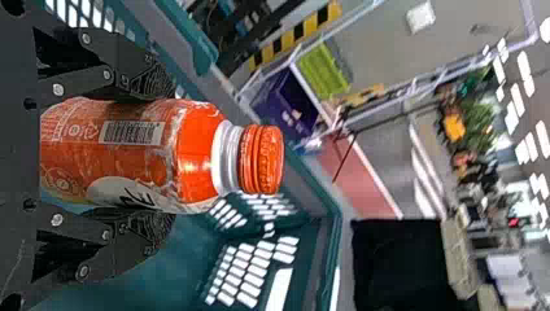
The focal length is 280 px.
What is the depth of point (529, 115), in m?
4.777
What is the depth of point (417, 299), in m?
1.984
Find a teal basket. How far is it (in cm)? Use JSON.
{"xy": [247, 258], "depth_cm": 43.3}
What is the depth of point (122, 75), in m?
0.125
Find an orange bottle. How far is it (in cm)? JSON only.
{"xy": [157, 154], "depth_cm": 12.8}
